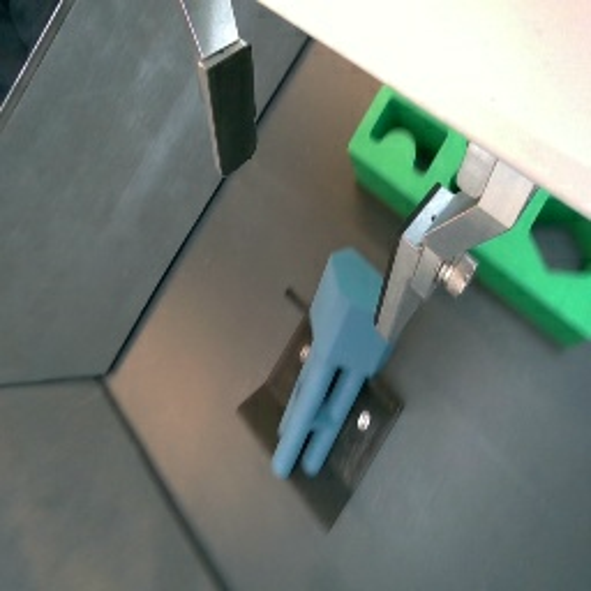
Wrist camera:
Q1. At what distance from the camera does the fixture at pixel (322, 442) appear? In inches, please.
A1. approx. 12.3 inches

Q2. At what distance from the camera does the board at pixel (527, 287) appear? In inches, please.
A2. approx. 11.0 inches

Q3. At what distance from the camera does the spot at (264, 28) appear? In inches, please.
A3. approx. 16.6 inches

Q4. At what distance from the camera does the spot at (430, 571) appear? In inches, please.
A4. approx. 12.2 inches

